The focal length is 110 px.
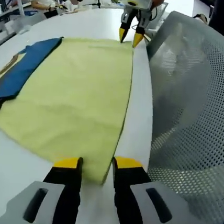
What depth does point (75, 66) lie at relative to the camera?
21.6cm

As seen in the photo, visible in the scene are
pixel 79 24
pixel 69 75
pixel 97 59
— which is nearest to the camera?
pixel 69 75

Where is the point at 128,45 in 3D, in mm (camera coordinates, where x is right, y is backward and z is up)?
(56, -292, 200)

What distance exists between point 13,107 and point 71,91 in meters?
0.122

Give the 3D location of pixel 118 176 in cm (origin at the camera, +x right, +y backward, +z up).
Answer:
(0.7, -8.0, -5.2)

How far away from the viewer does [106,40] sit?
12.00 inches

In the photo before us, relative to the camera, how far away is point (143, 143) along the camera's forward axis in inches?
5.45

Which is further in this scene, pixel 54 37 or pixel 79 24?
pixel 79 24

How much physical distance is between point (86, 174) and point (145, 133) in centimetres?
9.2

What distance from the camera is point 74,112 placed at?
15.5cm

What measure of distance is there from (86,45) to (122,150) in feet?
0.972

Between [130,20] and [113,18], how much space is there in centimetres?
53.6

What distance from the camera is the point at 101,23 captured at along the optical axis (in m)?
0.468

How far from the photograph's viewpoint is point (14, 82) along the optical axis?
0.177m

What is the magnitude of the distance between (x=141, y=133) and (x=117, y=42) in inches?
11.34

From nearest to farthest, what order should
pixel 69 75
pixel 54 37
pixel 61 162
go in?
pixel 61 162 < pixel 69 75 < pixel 54 37

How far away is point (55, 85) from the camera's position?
0.183 meters

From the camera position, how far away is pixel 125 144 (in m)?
0.136

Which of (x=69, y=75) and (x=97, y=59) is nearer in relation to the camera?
(x=69, y=75)

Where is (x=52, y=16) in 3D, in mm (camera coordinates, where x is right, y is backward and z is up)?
(-790, -970, 1373)

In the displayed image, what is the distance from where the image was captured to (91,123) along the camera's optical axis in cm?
14.8

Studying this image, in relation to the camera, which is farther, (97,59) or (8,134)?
(97,59)

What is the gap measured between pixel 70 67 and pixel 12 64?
0.816ft
